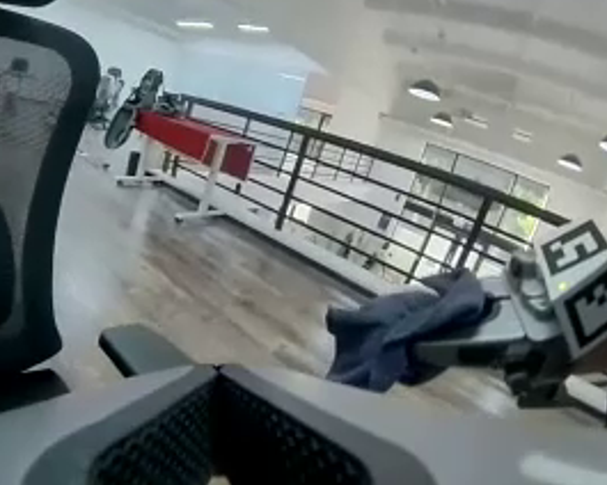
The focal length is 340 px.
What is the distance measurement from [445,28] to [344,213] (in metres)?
3.634

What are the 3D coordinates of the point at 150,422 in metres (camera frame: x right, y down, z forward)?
(-0.035, 0.045, 0.074)

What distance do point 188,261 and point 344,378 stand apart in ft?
6.313

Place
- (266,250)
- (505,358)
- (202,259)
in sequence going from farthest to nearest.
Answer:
(266,250) > (202,259) > (505,358)

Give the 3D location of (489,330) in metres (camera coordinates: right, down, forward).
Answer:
(0.154, 0.073, 0.283)

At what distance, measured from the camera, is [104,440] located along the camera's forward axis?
61 mm

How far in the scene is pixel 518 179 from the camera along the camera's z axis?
516.2 cm

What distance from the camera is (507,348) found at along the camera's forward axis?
0.275 meters

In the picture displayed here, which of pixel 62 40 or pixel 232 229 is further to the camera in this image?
pixel 232 229

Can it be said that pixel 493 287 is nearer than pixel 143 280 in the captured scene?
Yes

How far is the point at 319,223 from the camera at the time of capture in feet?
9.569

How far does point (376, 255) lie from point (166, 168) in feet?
7.581

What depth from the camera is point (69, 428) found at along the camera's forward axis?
0.062 meters

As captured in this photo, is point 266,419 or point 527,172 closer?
point 266,419

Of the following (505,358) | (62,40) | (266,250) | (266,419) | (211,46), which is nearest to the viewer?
(266,419)

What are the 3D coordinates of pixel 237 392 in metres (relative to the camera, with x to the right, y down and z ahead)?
(-0.018, 0.045, 0.099)

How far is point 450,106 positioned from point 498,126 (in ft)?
2.705

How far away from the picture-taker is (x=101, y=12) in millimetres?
3946

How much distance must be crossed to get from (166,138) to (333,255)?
1621 millimetres

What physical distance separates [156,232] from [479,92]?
531.1 centimetres

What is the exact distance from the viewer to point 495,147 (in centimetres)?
524.6

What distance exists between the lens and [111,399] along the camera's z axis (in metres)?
0.080

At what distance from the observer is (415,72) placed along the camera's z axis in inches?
205.77
